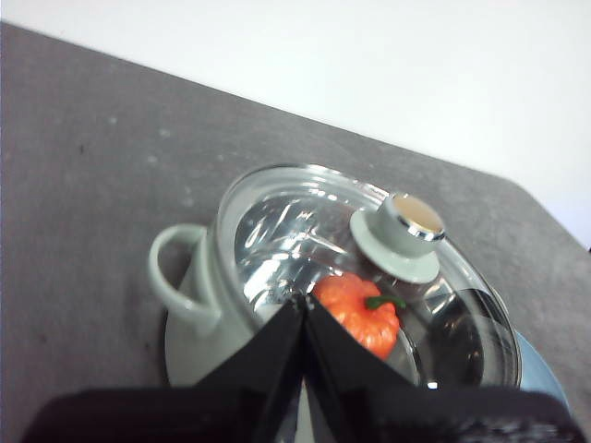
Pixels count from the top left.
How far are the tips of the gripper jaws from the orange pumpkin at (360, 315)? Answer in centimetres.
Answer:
19.7
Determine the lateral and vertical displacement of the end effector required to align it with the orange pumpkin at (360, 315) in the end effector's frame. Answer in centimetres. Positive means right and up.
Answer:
4.4, -10.7
